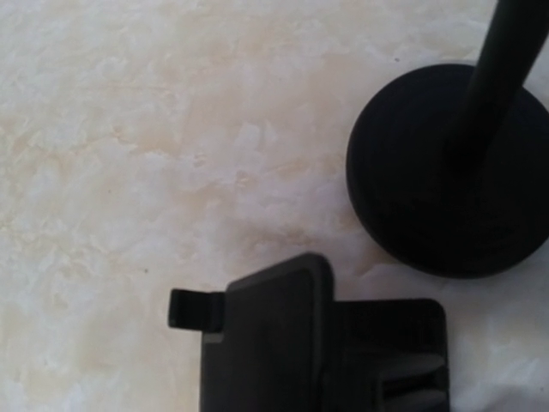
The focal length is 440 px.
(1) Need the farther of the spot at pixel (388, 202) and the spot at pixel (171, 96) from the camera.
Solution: The spot at pixel (171, 96)
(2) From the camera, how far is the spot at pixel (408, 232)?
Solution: Around 20 centimetres
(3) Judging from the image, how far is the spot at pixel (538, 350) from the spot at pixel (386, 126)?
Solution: Around 13 centimetres
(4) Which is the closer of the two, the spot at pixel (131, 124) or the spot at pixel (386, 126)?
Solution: The spot at pixel (386, 126)
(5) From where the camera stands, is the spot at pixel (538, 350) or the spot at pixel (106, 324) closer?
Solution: The spot at pixel (538, 350)
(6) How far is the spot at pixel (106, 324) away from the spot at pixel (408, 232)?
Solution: Around 16 centimetres
